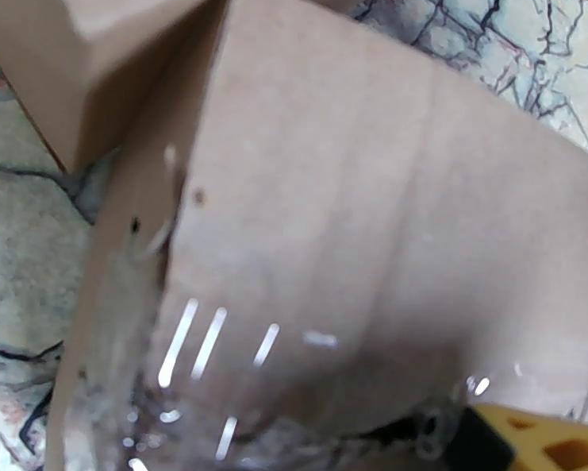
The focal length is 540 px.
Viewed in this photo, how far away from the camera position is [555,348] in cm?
10.3

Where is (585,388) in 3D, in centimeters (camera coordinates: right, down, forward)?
(7.2, 3.8, 10.9)

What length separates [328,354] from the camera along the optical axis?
8.0cm

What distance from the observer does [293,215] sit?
7.6cm

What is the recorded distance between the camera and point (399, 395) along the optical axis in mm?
87

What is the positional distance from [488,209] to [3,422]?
0.210 metres

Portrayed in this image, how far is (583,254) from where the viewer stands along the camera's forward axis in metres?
0.106

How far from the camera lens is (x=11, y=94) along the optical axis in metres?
0.198

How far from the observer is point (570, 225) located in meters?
0.103

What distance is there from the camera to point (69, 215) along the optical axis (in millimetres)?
210

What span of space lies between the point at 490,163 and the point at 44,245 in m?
0.181

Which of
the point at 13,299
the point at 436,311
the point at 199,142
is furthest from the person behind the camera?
the point at 13,299

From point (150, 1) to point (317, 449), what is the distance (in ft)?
0.229

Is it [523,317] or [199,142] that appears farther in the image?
[523,317]

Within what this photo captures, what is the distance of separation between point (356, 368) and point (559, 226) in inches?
2.13

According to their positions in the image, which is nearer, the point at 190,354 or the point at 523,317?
the point at 190,354

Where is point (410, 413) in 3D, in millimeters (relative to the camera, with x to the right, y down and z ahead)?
(21, 31, 87)

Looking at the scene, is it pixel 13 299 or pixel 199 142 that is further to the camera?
pixel 13 299

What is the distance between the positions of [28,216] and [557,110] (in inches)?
13.70

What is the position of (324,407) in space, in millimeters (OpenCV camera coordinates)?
(5, 27, 81)

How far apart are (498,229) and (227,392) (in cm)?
5.6

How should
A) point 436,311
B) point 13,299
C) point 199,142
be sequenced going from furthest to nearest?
point 13,299
point 436,311
point 199,142

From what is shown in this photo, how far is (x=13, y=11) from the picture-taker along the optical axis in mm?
90
